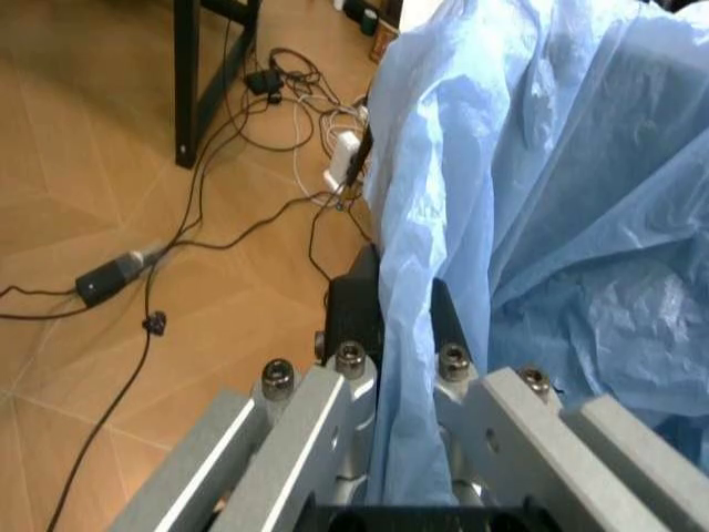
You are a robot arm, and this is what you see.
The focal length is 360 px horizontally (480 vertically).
- In terms of depth, which comes first from the camera: the spot at pixel column 194, row 91 or the spot at pixel column 347, row 28?
- The spot at pixel column 194, row 91 is closer.
- the depth at the spot at pixel column 142, row 374?
- It's roughly 32.4 inches from the lens.
- What's the distance to the spot at pixel column 99, row 20 from the camera position?
- Approximately 55.7 inches.
- How far back from the lens is the spot at pixel column 18, row 268?
- 33.3 inches, roughly.
- Is the spot at pixel column 311, row 163 set back farther from the camera than the spot at pixel column 215, row 243?
- yes
